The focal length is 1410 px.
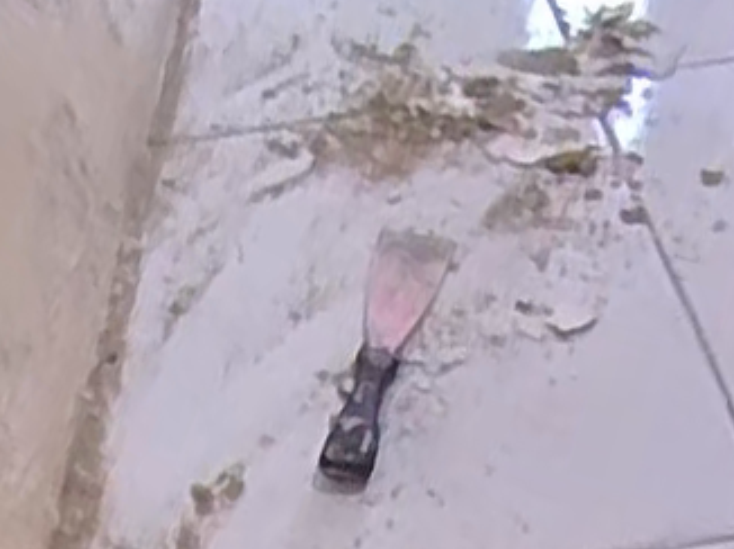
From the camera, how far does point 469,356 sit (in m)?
0.84

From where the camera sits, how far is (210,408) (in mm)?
819

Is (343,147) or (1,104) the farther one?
(343,147)

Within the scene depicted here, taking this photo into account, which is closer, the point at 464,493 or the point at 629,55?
the point at 464,493

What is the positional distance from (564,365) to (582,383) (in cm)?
1.6

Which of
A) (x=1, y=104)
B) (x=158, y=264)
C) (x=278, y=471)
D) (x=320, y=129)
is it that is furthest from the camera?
(x=320, y=129)

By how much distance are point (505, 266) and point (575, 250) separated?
0.05 meters

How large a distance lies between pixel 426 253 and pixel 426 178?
8.3cm

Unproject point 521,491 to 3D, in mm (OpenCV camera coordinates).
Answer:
(85, 119, 766)

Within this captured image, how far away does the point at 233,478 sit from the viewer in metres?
0.78

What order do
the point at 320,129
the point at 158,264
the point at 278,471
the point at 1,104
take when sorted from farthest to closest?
1. the point at 320,129
2. the point at 158,264
3. the point at 278,471
4. the point at 1,104

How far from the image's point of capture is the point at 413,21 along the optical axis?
1.11 metres

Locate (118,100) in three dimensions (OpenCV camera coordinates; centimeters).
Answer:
(-16.4, -11.5, 93.8)

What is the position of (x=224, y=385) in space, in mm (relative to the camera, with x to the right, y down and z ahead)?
(-85, 66, 837)

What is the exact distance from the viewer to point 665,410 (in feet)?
2.60

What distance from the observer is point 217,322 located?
0.88m

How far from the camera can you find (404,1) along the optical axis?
112.0 cm

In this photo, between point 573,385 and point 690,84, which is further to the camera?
point 690,84

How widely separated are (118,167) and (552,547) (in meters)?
0.39

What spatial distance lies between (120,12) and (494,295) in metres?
0.33

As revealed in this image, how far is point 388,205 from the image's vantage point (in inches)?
37.15

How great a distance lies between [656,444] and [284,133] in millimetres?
379

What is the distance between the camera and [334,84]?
1.06 m
